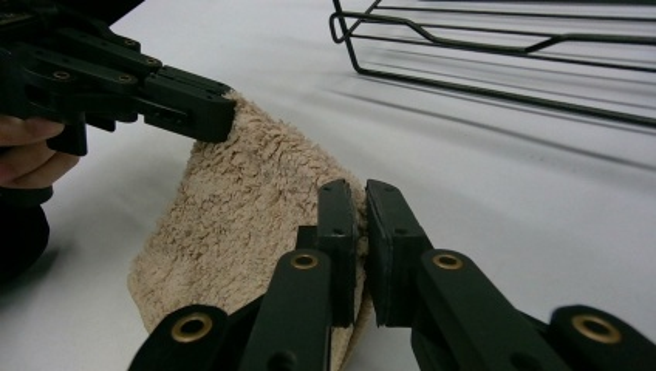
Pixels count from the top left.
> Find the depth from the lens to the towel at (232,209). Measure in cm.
Around 16.5 centimetres.
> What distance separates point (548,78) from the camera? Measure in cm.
Somewhere near 20.4 centimetres.
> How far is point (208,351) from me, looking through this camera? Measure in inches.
Roughly 1.9 inches.
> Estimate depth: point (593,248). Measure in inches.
That's 5.6 inches.
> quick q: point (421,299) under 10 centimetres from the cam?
Yes.
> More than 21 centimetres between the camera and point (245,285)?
No.
